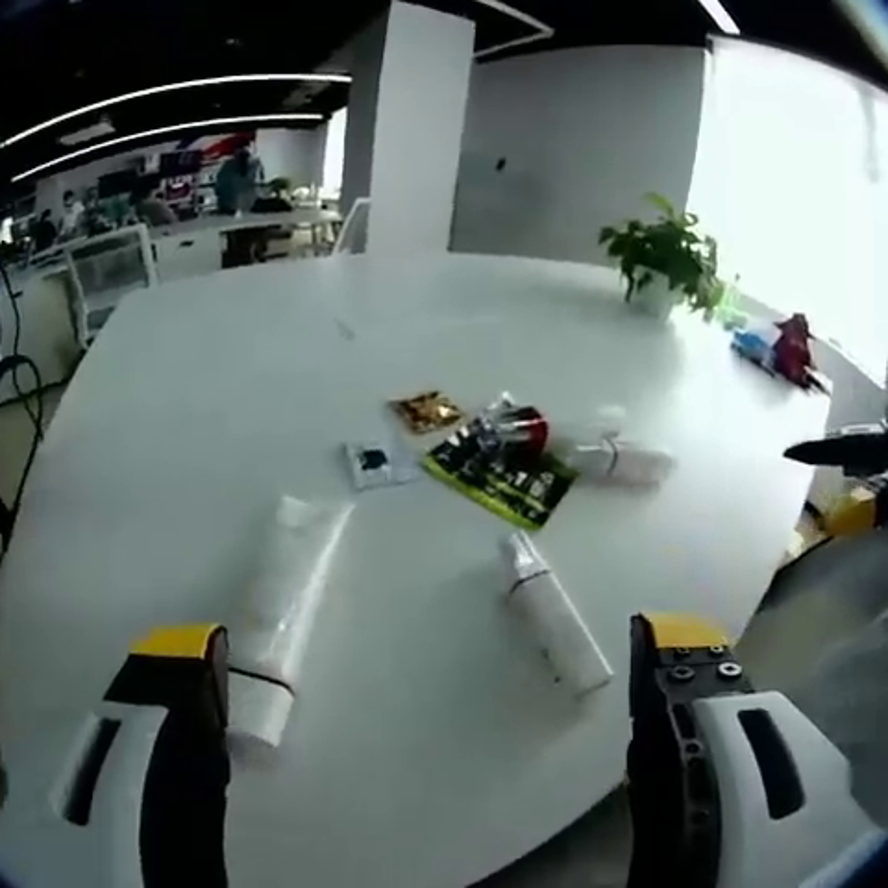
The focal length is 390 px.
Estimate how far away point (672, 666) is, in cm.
7.1
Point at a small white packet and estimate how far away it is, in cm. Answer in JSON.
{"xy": [372, 463], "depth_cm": 33.9}
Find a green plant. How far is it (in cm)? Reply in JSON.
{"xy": [668, 258], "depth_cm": 80.9}
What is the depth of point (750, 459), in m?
0.41
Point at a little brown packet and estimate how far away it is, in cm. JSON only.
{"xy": [426, 411], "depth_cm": 40.9}
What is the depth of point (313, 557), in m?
0.24
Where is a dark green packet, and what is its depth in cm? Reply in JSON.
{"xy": [502, 472], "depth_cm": 34.1}
